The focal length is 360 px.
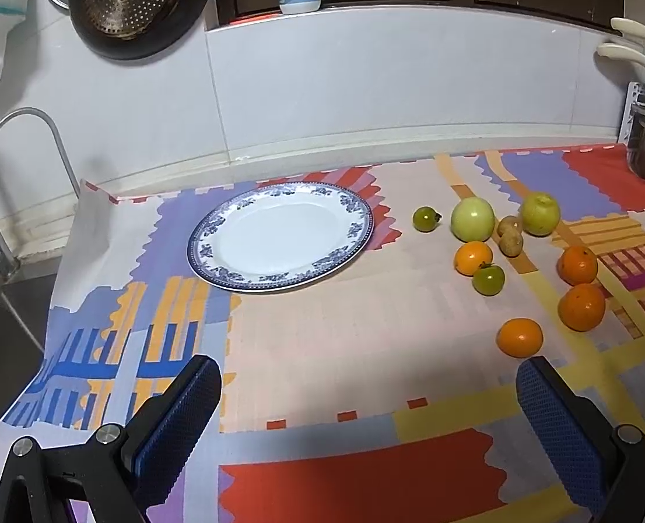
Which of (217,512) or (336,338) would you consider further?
(336,338)

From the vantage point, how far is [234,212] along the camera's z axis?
0.46m

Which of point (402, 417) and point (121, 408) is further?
point (121, 408)

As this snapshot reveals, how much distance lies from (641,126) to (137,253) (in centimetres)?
83.5

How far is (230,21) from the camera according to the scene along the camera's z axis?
437 millimetres

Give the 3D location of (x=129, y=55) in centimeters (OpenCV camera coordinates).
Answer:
(-28.2, -28.2, 38.9)

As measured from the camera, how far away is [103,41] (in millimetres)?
351

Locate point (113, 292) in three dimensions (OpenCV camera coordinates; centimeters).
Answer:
(-25.4, 3.8, 38.0)

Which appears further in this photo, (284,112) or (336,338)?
(284,112)

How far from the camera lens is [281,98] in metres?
0.47

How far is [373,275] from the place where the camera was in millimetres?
345

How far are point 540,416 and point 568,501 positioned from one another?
0.15m

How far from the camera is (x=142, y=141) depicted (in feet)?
1.59

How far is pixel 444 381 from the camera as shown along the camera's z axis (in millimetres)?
240

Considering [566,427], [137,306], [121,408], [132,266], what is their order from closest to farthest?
[566,427] → [121,408] → [137,306] → [132,266]

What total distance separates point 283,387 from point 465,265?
193mm

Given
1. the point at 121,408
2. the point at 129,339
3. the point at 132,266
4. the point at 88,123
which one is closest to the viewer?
the point at 121,408

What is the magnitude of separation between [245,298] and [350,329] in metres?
0.11

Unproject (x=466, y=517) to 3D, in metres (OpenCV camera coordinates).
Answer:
(0.079, 0.153, 0.159)

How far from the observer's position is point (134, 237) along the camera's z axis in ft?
1.57

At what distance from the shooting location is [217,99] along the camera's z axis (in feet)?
1.51

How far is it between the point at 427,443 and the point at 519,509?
7.8 cm

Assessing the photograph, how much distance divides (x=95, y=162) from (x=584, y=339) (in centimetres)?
69.3
